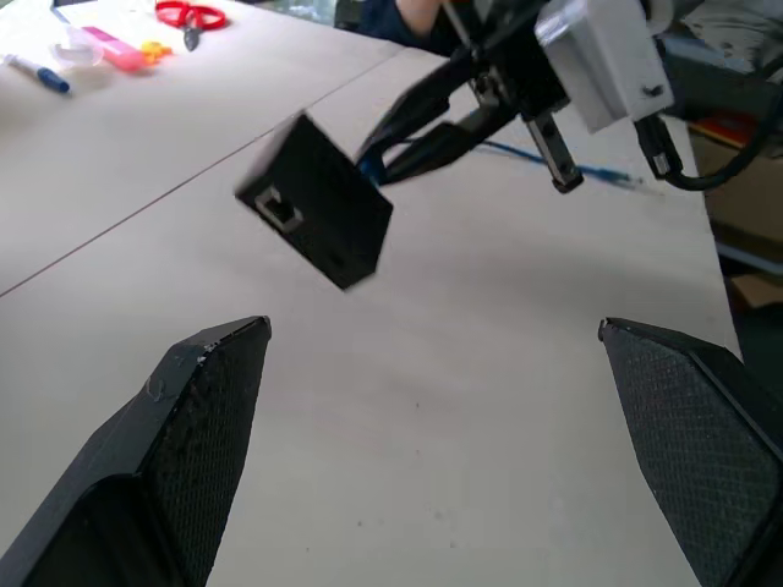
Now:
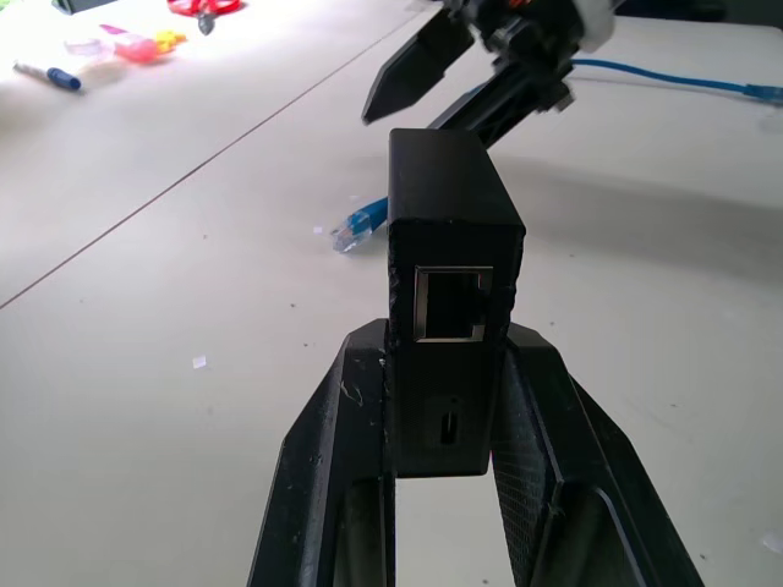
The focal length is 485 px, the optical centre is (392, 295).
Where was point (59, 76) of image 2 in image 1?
[49, 77]
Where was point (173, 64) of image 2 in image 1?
[158, 76]
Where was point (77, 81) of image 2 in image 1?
[67, 84]
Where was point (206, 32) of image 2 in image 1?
[191, 48]
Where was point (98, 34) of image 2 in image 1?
[87, 39]
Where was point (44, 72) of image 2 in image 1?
[35, 71]
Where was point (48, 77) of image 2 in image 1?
[38, 76]
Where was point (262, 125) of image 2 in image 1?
[238, 151]
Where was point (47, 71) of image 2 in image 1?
[37, 70]
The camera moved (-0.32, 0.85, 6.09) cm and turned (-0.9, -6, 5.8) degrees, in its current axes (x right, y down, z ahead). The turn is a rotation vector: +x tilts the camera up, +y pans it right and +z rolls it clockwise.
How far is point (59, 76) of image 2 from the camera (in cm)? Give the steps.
Match in image 1: (49, 77)
Lens distortion: small
Without the rotation = (49, 77) rotated by (0.9, 6, -5.8) degrees = (99, 114)
Disparity in x = 99 - 59 = 40 px
Pixels from centre = 99 - 392 = -293 px
Depth = (focal length * move right - pixels from centre * move ahead) / disparity = (485 * (-0.32) - (-293) * 6.09) / 40 = (-155.2 - (-1784.37)) / 40 = 1629.17 / 40 = 40.7 cm
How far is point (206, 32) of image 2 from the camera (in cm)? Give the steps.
Match in image 1: (191, 48)
Lens distortion: small
Without the rotation = (191, 48) rotated by (0.9, 6, -5.8) degrees = (224, 67)
Disparity in y = 67 - 32 = 35 px
Pixels from centre = 67 - 295 = -228 px
Depth = (focal length * move down - pixels from centre * move ahead) / disparity = (485 * 0.85 - (-228) * 6.09) / 35 = (412.25 - (-1388.52)) / 35 = 1800.77 / 35 = 51.5 cm
